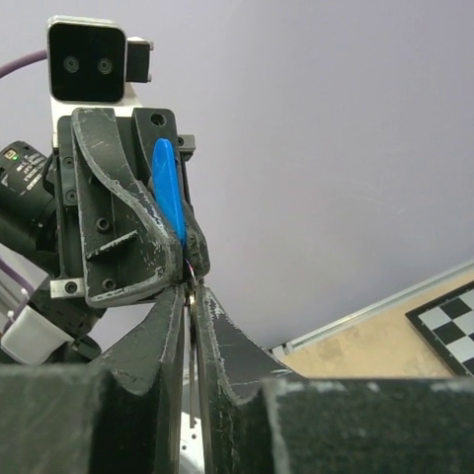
| axial distance tip to the tiny blue-headed key | 1.9 inches |
